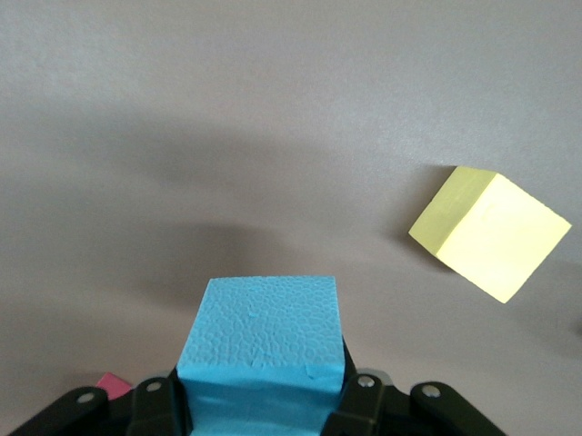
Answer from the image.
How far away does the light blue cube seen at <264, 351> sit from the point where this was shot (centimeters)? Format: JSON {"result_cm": 12.2}
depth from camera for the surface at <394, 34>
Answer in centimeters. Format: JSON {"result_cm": 24.4}
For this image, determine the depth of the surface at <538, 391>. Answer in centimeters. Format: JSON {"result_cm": 30.1}
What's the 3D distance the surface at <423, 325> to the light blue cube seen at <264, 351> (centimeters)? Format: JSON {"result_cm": 21.0}
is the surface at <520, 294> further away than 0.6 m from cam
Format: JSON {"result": false}
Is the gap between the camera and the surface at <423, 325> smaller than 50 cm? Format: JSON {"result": true}
